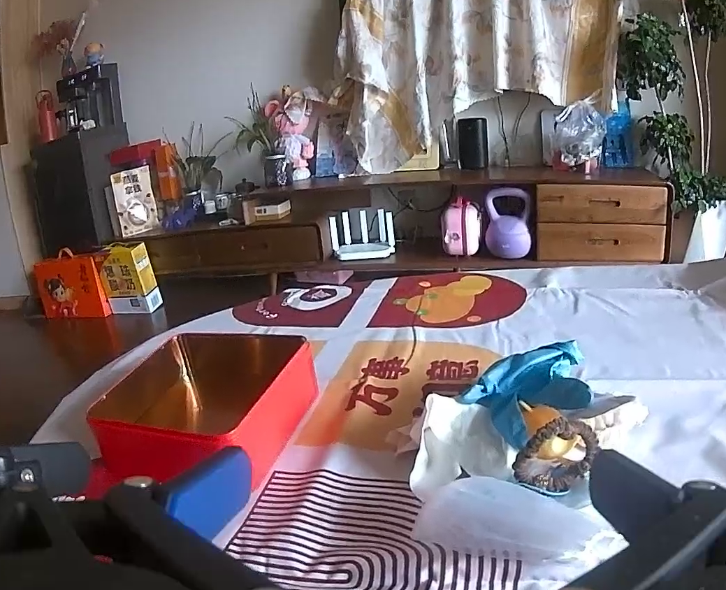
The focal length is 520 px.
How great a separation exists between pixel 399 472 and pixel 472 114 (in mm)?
1930

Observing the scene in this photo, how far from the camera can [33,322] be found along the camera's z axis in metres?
2.467

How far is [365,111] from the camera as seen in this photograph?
2.020 meters

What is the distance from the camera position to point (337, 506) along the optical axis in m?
0.382

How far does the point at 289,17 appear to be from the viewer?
2083 mm

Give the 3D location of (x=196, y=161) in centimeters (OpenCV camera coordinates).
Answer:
(-83.0, -66.0, 243.7)

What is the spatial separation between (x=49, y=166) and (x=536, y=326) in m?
2.592

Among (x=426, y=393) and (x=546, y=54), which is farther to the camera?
(x=546, y=54)

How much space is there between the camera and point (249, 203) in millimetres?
2135

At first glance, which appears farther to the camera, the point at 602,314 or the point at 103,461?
the point at 602,314

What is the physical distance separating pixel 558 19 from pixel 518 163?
0.653 m

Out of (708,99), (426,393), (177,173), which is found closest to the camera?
(426,393)

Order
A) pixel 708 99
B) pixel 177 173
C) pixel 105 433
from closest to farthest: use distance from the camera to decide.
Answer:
pixel 105 433 → pixel 708 99 → pixel 177 173

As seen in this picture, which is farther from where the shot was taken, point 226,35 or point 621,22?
point 226,35

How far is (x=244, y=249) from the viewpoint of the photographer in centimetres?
218.9

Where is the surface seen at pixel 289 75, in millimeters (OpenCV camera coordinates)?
(-346, -982, 2179)

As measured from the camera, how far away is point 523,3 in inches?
68.53

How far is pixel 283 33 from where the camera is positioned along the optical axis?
6.945ft

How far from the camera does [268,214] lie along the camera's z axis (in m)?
2.158

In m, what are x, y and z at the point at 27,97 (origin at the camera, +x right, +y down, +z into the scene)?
(-1.967, -1.157, 2.399)

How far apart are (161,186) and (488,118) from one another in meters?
1.592

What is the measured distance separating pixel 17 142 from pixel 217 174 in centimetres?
131.6

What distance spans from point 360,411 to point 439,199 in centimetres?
182.0
